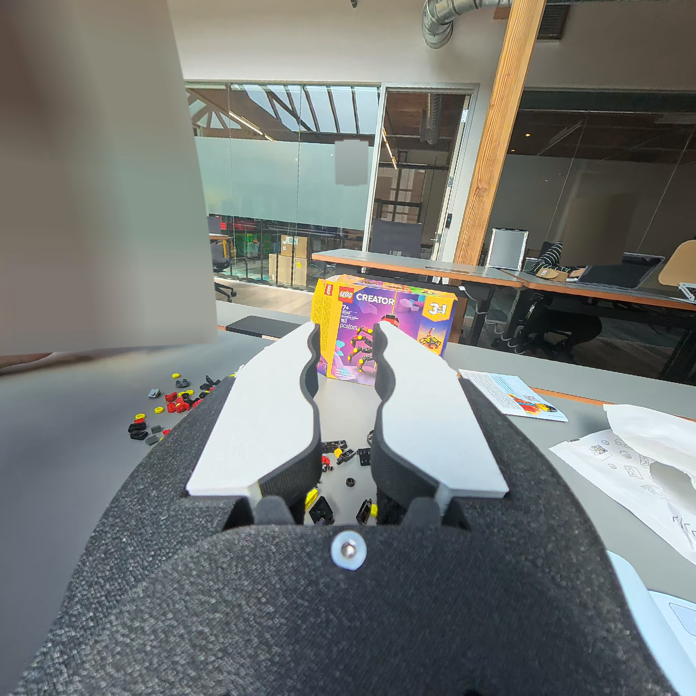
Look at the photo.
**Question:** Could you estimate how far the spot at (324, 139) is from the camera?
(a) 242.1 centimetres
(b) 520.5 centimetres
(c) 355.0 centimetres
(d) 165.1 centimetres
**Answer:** (c)

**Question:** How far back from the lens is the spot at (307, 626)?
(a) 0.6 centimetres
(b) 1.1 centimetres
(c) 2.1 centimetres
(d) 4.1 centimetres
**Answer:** (d)

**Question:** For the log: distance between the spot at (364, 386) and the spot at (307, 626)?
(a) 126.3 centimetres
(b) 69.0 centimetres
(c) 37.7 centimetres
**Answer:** (c)

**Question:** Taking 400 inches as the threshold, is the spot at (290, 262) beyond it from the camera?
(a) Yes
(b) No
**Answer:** (b)

